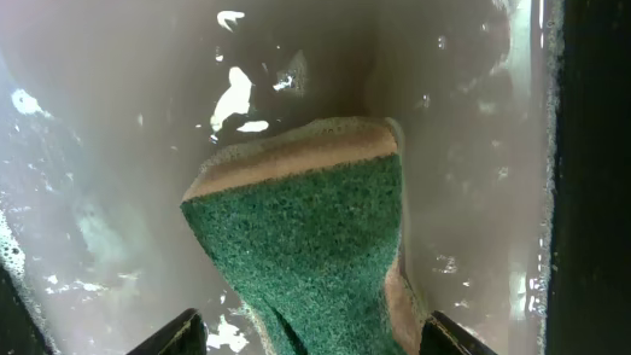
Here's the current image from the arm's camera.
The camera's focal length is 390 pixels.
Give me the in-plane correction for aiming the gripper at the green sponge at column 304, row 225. Left: 0.1 cm / up: 2.8 cm.
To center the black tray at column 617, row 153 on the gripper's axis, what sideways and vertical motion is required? Right: 7.2 cm / up: 4.0 cm.
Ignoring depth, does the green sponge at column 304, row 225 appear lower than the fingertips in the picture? No.
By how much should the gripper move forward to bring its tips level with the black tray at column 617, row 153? 1.5 cm.
